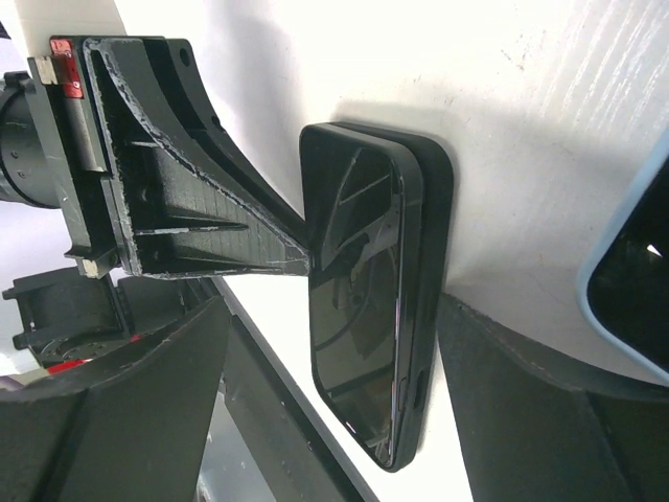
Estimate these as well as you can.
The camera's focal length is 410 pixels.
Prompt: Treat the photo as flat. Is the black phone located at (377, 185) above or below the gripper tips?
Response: above

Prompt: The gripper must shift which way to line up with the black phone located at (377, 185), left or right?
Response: right

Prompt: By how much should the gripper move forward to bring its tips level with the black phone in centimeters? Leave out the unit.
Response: 2.2

